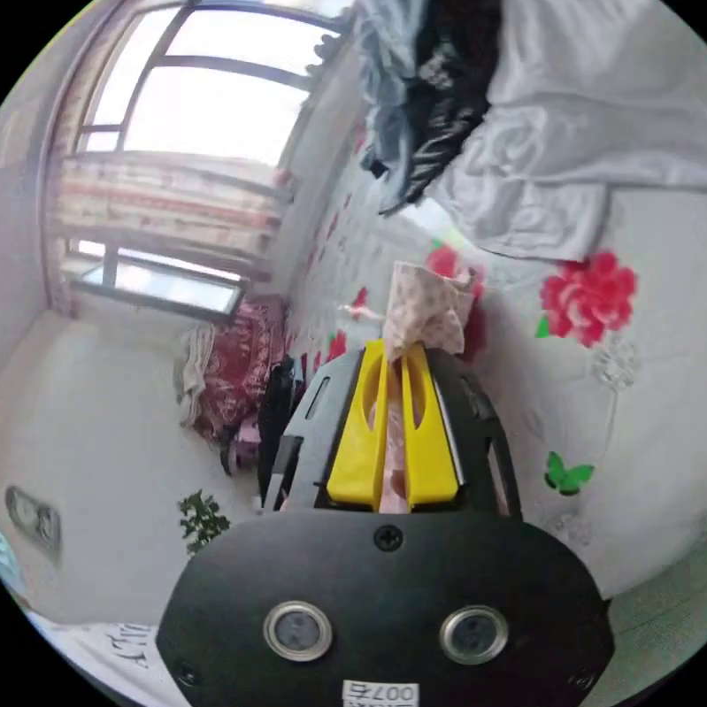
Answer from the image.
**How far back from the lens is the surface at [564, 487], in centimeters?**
13.7 cm

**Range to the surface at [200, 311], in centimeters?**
174.8 cm

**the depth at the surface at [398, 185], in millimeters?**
505 mm

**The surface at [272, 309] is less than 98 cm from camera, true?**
nope

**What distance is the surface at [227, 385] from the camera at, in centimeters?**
148.6 cm

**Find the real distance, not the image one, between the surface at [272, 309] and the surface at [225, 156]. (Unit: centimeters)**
130.9 cm

